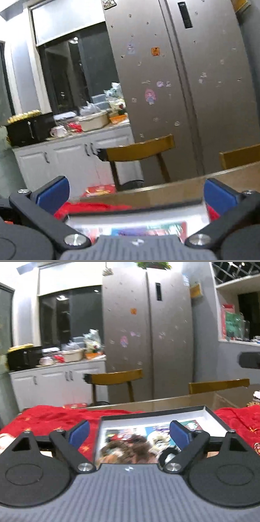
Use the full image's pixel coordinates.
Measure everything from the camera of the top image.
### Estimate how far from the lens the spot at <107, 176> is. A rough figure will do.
2.0 m.

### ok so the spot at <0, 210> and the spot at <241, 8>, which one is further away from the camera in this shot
The spot at <241, 8>.

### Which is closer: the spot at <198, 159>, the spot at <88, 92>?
The spot at <198, 159>.

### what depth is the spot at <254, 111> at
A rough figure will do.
1.4 m.

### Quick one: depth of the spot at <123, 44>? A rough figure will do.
1.4 m.

